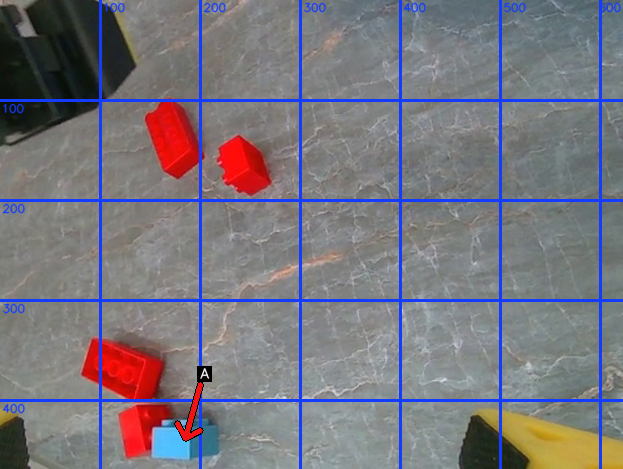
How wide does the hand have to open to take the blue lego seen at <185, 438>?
24 mm.
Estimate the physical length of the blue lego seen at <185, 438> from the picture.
43 mm.
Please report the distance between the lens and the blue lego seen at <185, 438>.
312 mm.
